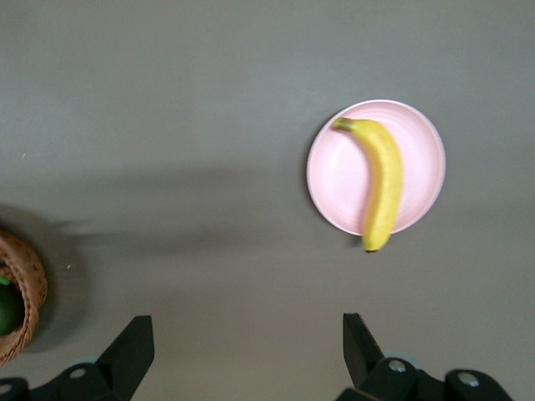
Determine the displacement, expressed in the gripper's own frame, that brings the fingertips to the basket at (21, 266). Left 12.7 inches, down 2.3 inches, forward 10.6 inches.
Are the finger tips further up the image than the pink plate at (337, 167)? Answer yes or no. No.
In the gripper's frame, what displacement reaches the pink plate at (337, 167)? Right 4.5 inches, up 2.9 inches, forward 12.8 inches.
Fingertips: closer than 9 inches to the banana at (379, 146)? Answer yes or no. No.
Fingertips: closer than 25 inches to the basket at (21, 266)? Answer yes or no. Yes.
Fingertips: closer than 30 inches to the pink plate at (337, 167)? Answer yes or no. Yes.
